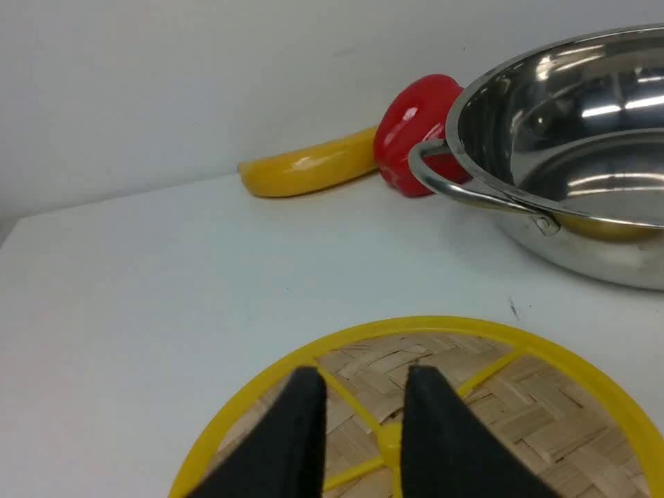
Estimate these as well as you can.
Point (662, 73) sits 468 mm from the camera.
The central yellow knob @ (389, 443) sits 288 mm from the camera.
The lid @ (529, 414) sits 288 mm from the camera.
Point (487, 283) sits 404 mm from the camera.
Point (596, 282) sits 386 mm from the camera.
